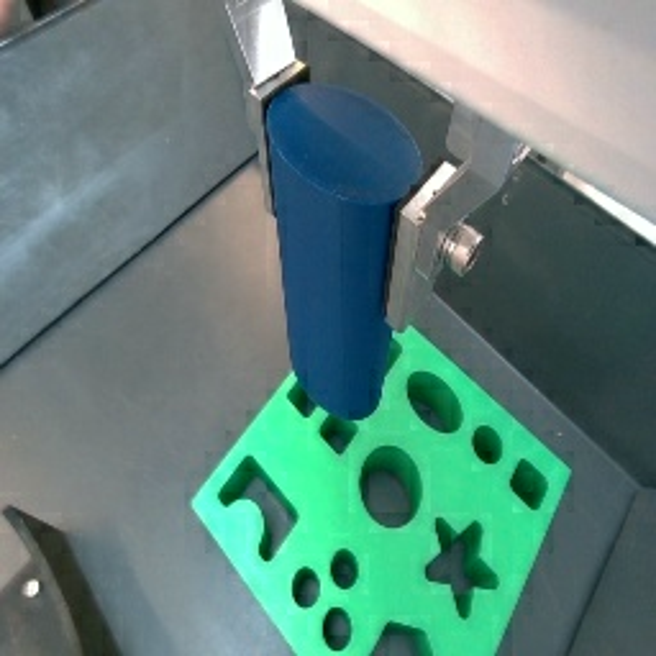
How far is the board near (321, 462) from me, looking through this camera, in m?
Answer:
0.343 m or so.
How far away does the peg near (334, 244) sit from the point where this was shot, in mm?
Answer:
Maybe 121 mm.
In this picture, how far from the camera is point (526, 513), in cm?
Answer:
That's 32.4 cm.
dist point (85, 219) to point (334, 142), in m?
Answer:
Roughly 0.429 m in a straight line.
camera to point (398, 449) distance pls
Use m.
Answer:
I'd say 0.351 m.
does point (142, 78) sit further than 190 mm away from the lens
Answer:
yes
